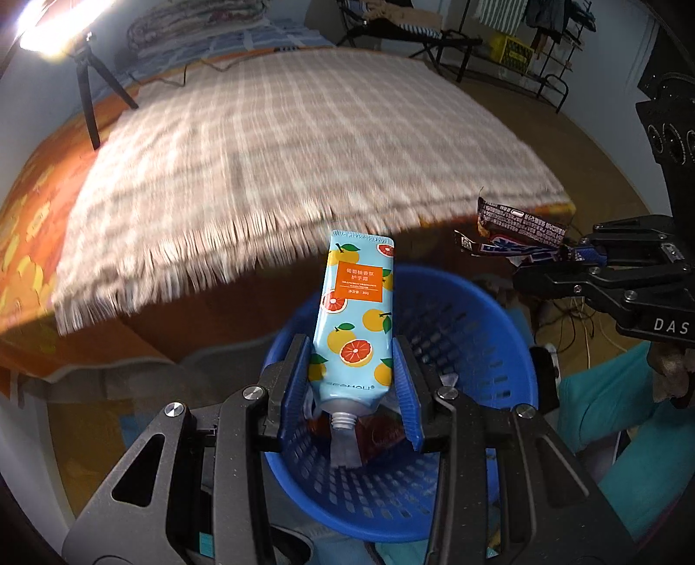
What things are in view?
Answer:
Tube, basket, grippers, wrapper, blanket, lamp, rack
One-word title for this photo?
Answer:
Gripping
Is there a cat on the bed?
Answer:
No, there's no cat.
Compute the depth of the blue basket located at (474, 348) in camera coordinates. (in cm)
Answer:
It's roughly 27.9 centimeters from the lens.
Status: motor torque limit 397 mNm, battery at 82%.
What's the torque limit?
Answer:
The torque limit is 397 mNm.
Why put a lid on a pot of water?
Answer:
A lid traps heat, so the water boils faster.
